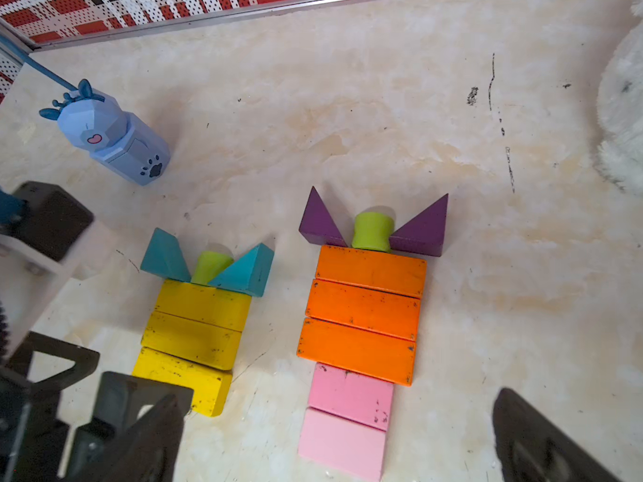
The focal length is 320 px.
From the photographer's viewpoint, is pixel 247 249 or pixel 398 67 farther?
pixel 398 67

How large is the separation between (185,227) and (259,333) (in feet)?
0.467

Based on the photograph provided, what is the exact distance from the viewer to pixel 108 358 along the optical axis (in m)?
0.316

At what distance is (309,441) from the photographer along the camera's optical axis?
0.228 meters

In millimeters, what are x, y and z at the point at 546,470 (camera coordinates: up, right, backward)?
(-51, 54, -74)

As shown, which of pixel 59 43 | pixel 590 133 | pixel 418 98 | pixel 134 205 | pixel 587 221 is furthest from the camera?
pixel 59 43

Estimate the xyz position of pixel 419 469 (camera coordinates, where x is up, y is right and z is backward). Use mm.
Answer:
(-145, 67, -216)

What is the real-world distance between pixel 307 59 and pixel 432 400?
0.362 meters

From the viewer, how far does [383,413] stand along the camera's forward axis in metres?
0.220

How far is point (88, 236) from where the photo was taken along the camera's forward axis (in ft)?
0.592

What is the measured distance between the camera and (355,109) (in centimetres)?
33.6

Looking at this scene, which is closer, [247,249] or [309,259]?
[309,259]

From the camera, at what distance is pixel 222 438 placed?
260 mm

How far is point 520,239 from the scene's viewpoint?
0.247m

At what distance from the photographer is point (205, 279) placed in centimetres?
29.7

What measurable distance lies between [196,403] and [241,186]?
19.6cm

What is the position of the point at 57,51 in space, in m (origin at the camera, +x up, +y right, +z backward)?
(0.302, -0.451, -0.551)

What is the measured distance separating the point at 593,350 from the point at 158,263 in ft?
1.159

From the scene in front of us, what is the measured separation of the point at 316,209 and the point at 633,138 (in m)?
0.235

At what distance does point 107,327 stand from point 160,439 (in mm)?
297

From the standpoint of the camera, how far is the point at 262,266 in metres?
0.287

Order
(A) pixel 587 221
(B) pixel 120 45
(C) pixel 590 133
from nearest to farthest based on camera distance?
(A) pixel 587 221, (C) pixel 590 133, (B) pixel 120 45
